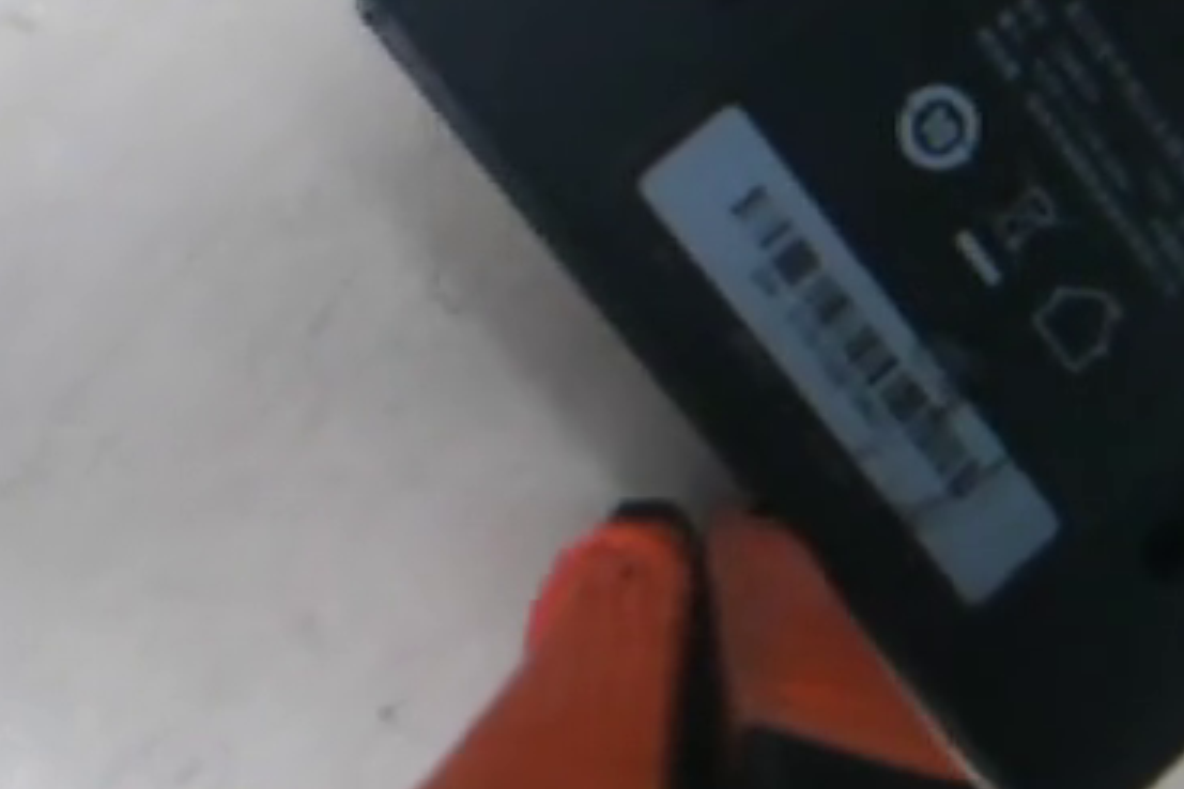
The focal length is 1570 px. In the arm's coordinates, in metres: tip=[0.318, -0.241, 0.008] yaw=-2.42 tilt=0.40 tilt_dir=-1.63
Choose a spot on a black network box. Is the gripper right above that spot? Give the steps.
Black network box: pixel (864, 56)
Going straight down, the gripper lands at: (680, 581)
Offset right in the picture: about 0.007 m
Offset up in the picture: about 0.042 m
Picture right, in the arm's axes = (cos(yaw), sin(yaw)) = (cos(-2.42), sin(-2.42)) = (-0.751, -0.661)
Picture up, in the arm's axes = (-sin(yaw), cos(yaw)) = (0.661, -0.751)
Move = offset right * picture right + offset up * picture up = 0.007 * (-0.751, -0.661) + 0.042 * (0.661, -0.751) = (0.023, -0.036) m
New position = tip + move = (0.318, -0.241) + (0.023, -0.036) = (0.341, -0.277) m
Length of the move = sqrt(0.023^2 + (-0.036)^2) = 0.043 m
Lined up (within 0.02 m)? 0.043 >= 0.02, so no
